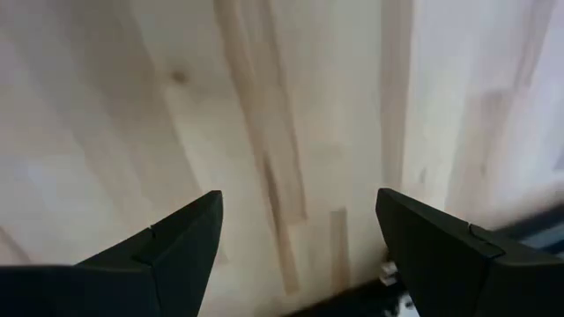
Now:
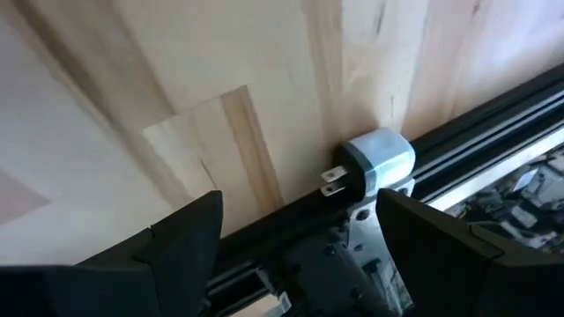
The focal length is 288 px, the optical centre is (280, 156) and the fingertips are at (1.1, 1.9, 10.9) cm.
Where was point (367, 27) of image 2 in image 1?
[415, 180]
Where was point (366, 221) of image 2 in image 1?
[412, 310]
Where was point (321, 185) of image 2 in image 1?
[379, 273]
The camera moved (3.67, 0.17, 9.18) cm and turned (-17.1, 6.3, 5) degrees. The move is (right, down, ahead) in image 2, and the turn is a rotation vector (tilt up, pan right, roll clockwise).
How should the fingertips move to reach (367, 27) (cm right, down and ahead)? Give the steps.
In image 1: (415, 180)
Lens distortion: small
Corrected for the turn = (415, 180) rotated by (17.1, -6.3, -5) degrees = (379, 83)
Shift in y = 83 − 27 = 56 px
Pixels from centre = 83 − 156 = -73 px
Depth = (focal length × move down − pixels from centre × move ahead) / shift = (288 × 0.17 − (-73) × 9.18) / 56 = (48.96 − (-670.14)) / 56 = 719.1 / 56 = 12.8 cm
Right of the camera = (x − centre x) × depth / focal length = (367 − 280) × 12.8 / 288 = 3.9 cm
Down from the camera = (y − centre y) × depth / focal length = (27 − 156) × 12.8 / 288 = -5.7 cm
Offset = (right, down, depth) − fingertips = (3.9, -5.7, 12.8) − (1.1, 1.9, 10.9) = (2.8, -7.6, 1.9) cm
Is that point where the fingertips would close? no
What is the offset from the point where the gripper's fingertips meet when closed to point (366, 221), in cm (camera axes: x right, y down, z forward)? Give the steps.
In image 1: (412, 310)
Lens distortion: small, but there's too little parallax to triangulate reliably
Depth by eye ≈ 19.3 cm
Right of the camera = (x − centre x) × depth / focal length = (366 − 280) × 19.3 / 288 = 5.8 cm
Down from the camera = (y − centre y) × depth / focal length = (221 − 156) × 19.3 / 288 = 4.4 cm
Offset = (right, down, depth) − fingertips = (5.8, 4.4, 19.3) − (1.1, 1.9, 10.9) = (4.7, 2.5, 8.4) cm
Is that point where the fingertips would close? no
